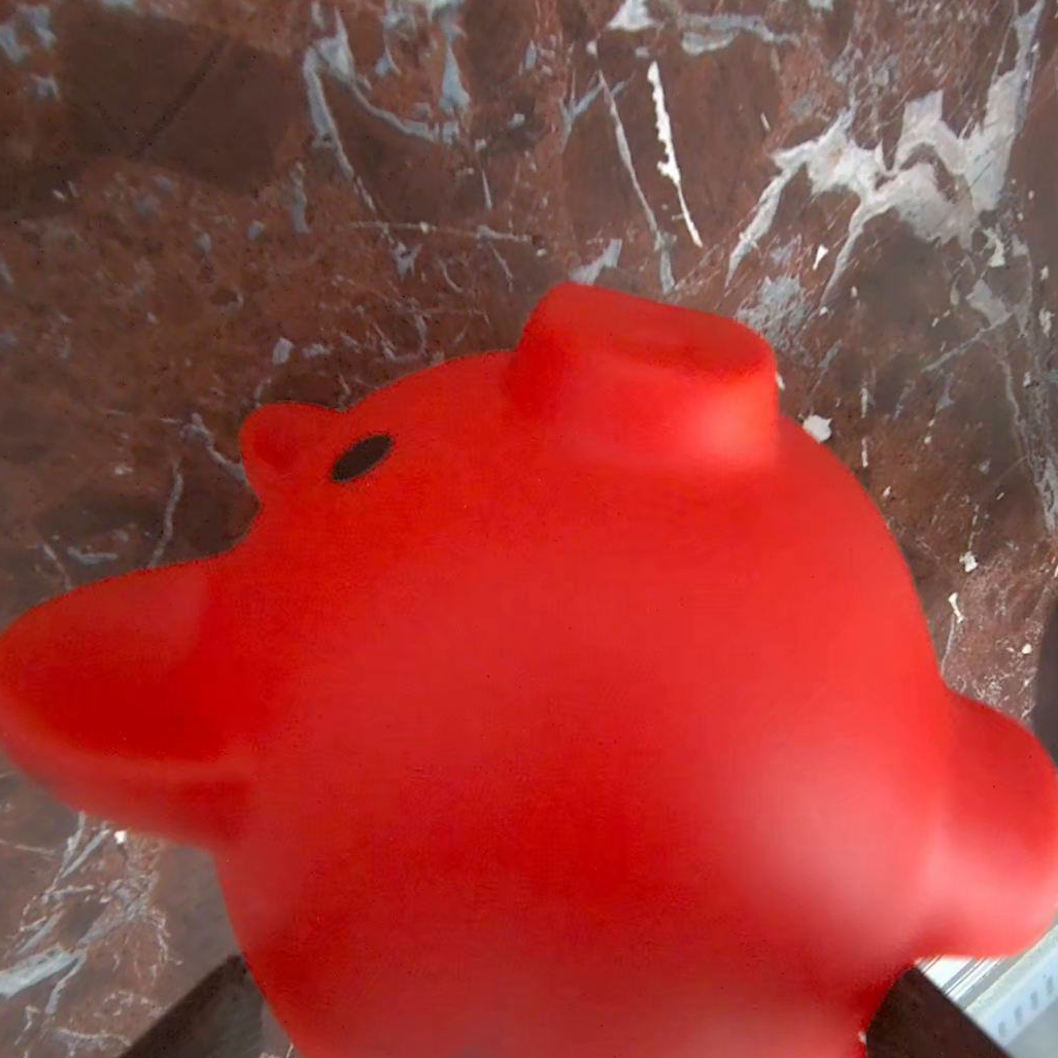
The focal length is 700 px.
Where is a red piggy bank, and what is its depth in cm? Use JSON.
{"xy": [580, 773], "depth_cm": 6.9}
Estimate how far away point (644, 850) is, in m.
0.070
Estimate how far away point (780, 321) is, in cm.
16.3
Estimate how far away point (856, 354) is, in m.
0.175
